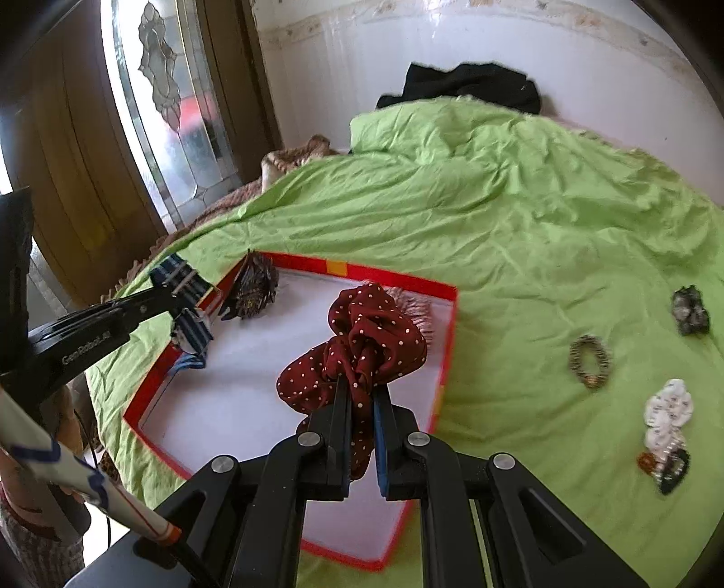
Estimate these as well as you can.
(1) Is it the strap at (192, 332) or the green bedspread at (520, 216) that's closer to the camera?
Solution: the strap
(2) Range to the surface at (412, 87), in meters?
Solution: roughly 0.512 m
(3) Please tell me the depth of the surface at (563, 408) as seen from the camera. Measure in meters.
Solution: roughly 0.191 m
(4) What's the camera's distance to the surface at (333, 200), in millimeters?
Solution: roughly 462 mm
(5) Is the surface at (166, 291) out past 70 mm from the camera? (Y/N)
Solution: Y
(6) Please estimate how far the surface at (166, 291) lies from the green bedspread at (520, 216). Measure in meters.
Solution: roughly 0.504 m
